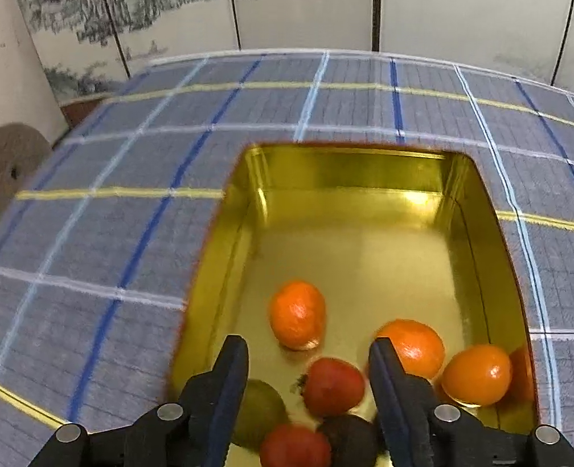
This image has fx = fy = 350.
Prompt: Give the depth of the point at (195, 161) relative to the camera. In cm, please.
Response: 33.9 centimetres.

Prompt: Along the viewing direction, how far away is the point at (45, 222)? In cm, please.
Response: 31.1 centimetres.

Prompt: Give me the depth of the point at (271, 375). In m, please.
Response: 0.192 metres.

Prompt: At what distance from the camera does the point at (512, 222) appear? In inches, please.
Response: 9.8 inches.

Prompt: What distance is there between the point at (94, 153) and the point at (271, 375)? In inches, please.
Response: 13.9 inches.

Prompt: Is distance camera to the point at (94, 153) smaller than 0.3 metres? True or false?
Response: False.

